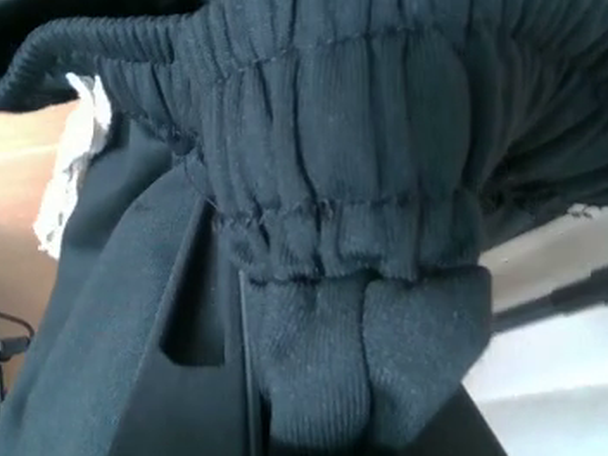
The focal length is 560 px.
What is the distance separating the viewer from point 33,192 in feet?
3.445

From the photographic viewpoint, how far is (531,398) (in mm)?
944

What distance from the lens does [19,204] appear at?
1032 mm

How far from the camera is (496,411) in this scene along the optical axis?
1.027m

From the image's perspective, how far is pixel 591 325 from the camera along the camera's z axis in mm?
822

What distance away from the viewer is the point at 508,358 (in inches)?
38.32

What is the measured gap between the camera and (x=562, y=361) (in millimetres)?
872

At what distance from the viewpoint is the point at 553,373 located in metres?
0.886
